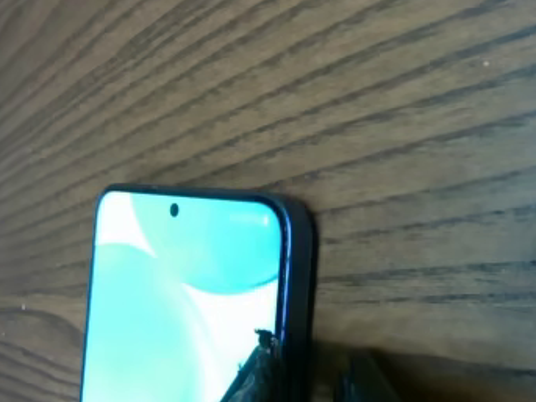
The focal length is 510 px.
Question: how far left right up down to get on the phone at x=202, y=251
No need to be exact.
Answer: left: 0.03 m, up: 0.01 m

